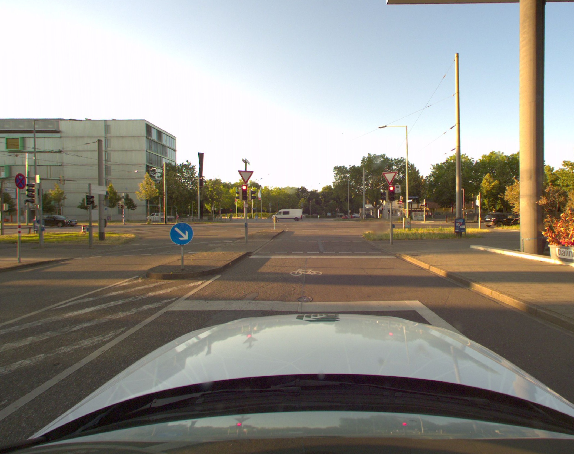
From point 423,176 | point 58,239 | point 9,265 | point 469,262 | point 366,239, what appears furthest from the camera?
point 423,176

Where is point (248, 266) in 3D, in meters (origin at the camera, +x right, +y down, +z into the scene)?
(-1.14, 1.19, 8.41)

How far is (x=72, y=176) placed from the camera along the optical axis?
74.6 m

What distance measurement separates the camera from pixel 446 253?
9132 mm

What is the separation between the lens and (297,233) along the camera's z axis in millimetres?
21702

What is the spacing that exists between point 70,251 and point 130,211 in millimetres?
66174

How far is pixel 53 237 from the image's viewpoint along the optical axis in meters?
21.1

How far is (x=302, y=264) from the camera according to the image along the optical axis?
28.3 ft

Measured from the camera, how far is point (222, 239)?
717 inches

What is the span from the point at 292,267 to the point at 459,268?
4.64m

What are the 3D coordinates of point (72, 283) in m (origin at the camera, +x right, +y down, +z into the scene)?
(-5.23, 1.35, 7.16)

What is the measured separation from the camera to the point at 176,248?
1426 centimetres

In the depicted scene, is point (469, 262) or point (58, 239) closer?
point (469, 262)

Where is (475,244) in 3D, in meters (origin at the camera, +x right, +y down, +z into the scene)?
(9.32, 0.85, 12.06)

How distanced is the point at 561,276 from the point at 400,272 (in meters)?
3.44

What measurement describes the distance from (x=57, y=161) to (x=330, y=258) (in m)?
90.9

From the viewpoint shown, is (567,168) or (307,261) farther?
(567,168)

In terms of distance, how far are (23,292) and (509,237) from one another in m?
20.8

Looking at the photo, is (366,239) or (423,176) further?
(423,176)

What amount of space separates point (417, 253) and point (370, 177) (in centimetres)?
5892

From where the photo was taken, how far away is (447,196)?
183 ft

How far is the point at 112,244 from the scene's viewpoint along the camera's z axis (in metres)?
17.1

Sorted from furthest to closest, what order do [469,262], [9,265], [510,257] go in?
1. [9,265]
2. [510,257]
3. [469,262]
